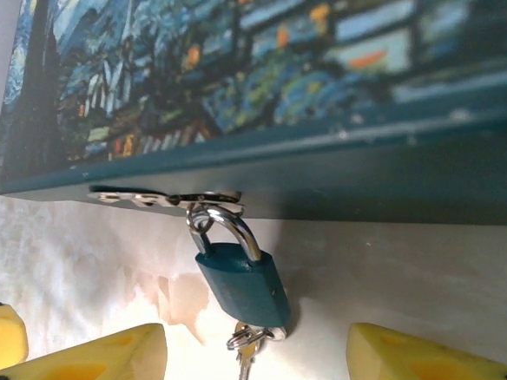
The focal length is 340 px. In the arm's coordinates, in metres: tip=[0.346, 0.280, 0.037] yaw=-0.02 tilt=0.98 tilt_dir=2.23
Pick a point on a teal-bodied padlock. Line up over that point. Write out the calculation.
Teal-bodied padlock: at (242, 286)
Where the gripper would land: (309, 333)
Error right in the picture ≈ -0.003 m
Error up in the picture ≈ 0.015 m
Picture right, in the arm's axes = (cos(yaw), sin(yaw)) = (cos(-0.02), sin(-0.02)) = (1.000, -0.020)
Picture up, in the arm's axes = (-sin(yaw), cos(yaw)) = (0.020, 1.000)
Move = error right * picture right + error up * picture up = -0.003 * (1.000, -0.020) + 0.015 * (0.020, 1.000) = (-0.003, 0.015) m
Target = tip + move = (0.346, 0.280) + (-0.003, 0.015) = (0.343, 0.295) m
Distance to move = sqrt((-0.003)^2 + 0.015^2) = 0.015 m
Already lined up (within 0.02 m)? 0.015 < 0.02, so yes
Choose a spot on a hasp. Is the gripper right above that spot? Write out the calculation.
Hasp: at (164, 198)
Where the gripper would land: (309, 333)
Error right in the picture ≈ -0.002 m
Error up in the picture ≈ 0.035 m
Picture right, in the arm's axes = (cos(yaw), sin(yaw)) = (cos(-0.02), sin(-0.02)) = (1.000, -0.020)
Picture up, in the arm's axes = (-sin(yaw), cos(yaw)) = (0.020, 1.000)
Move = error right * picture right + error up * picture up = -0.002 * (1.000, -0.020) + 0.035 * (0.020, 1.000) = (-0.001, 0.035) m
Target = tip + move = (0.346, 0.280) + (-0.001, 0.035) = (0.345, 0.315) m
Distance to move = sqrt((-0.001)^2 + 0.035^2) = 0.035 m
Lined up (within 0.02 m)? 0.035 >= 0.02, so no
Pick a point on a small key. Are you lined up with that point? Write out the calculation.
Small key: at (243, 371)
Where the gripper would land: (309, 333)
Error right in the picture ≈ -0.029 m
Error up in the picture ≈ -0.015 m
Picture right, in the arm's axes = (cos(yaw), sin(yaw)) = (cos(-0.02), sin(-0.02)) = (1.000, -0.020)
Picture up, in the arm's axes = (-sin(yaw), cos(yaw)) = (0.020, 1.000)
Move = error right * picture right + error up * picture up = -0.029 * (1.000, -0.020) + (-0.015) * (0.020, 1.000) = (-0.029, -0.014) m
Target = tip + move = (0.346, 0.280) + (-0.029, -0.014) = (0.317, 0.266) m
Distance to move = sqrt((-0.029)^2 + (-0.014)^2) = 0.032 m
Lined up (within 0.02 m)? 0.032 >= 0.02, so no
